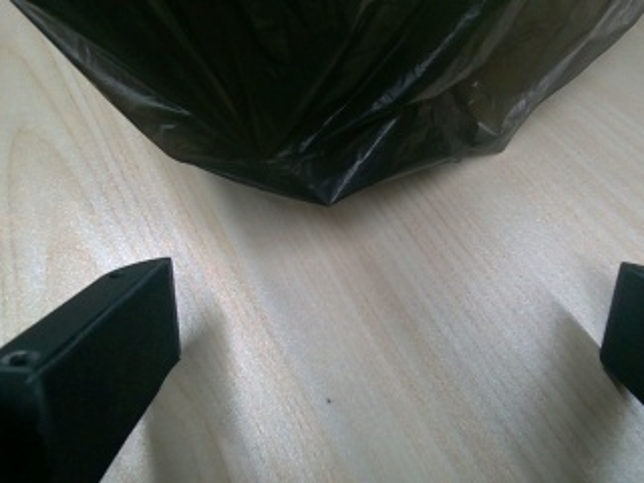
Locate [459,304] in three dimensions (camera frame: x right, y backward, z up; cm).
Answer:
(3.2, -10.1, -1.5)

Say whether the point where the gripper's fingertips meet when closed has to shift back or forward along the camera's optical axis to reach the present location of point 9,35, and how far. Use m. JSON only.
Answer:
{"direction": "forward", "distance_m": 0.043}

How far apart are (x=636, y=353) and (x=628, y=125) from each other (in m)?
0.080

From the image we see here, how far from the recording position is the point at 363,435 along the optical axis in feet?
0.293

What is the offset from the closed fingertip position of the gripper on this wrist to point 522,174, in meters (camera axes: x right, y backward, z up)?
(0.040, -0.006, 0.027)

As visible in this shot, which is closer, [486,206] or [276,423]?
[276,423]

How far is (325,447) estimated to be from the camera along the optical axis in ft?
0.292

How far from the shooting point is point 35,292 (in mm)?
108

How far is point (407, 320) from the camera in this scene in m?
0.100

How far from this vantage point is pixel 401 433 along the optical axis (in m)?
0.089

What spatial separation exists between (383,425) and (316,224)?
5.1cm

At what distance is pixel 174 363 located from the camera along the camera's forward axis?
0.092 metres

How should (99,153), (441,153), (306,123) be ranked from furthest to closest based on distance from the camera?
1. (99,153)
2. (441,153)
3. (306,123)

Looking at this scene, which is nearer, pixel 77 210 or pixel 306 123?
pixel 306 123

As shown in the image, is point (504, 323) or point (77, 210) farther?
point (77, 210)

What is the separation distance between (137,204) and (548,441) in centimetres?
11.3

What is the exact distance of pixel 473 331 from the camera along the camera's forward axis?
0.098 metres

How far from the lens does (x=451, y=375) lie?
0.094 m

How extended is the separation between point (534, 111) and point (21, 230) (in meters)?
0.146

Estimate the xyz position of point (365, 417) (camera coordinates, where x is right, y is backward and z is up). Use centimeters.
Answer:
(0.9, -9.1, -3.7)

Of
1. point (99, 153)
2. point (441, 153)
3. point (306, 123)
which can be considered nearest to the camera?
point (306, 123)

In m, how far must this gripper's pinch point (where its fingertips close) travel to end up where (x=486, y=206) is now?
0.034

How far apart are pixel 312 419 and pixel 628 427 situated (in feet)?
0.216

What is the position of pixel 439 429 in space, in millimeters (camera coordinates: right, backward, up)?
(24, -89, -39)

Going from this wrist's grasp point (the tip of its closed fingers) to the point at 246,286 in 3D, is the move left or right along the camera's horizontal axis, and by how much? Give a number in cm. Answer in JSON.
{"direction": "left", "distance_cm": 3.3}

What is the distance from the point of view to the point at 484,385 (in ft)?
0.303

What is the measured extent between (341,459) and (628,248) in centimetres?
8.6
